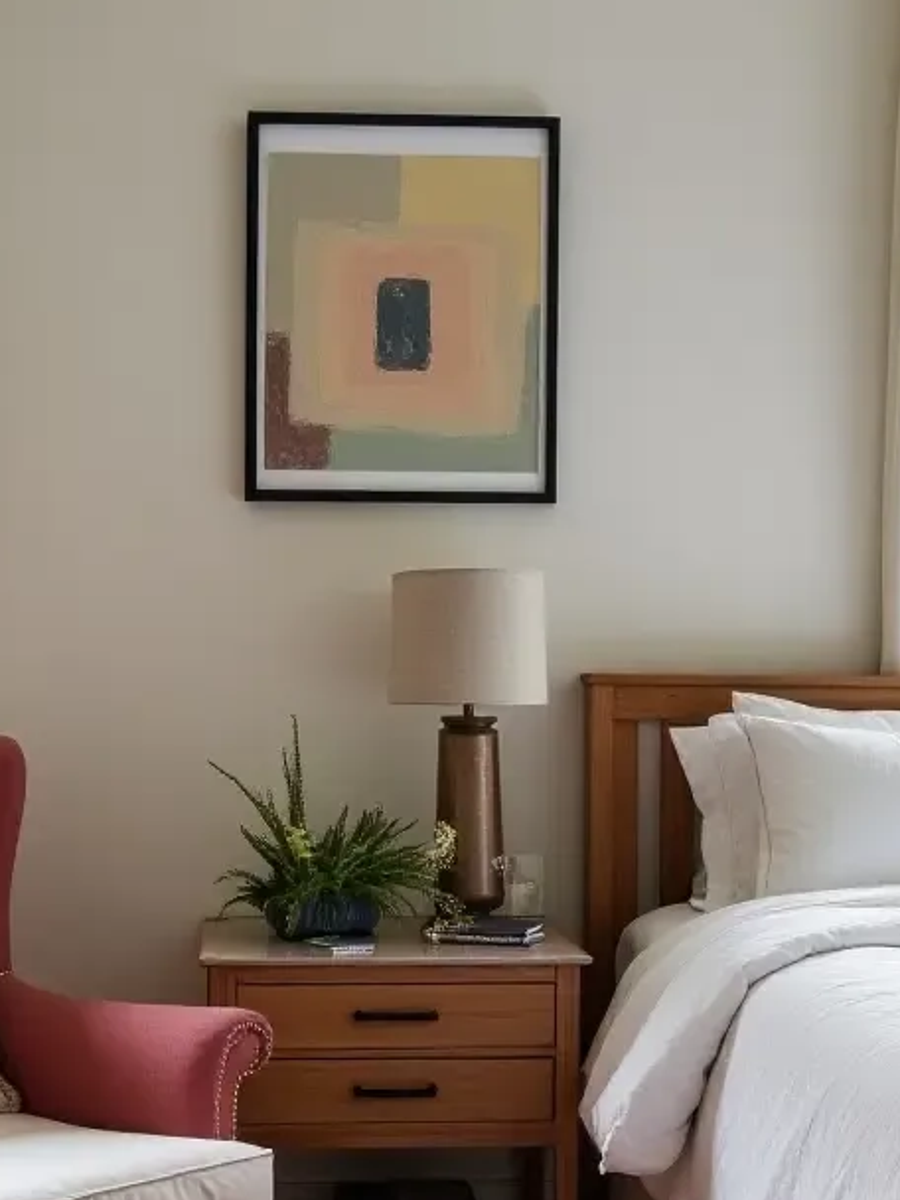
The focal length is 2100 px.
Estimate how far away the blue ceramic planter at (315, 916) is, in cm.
344.9
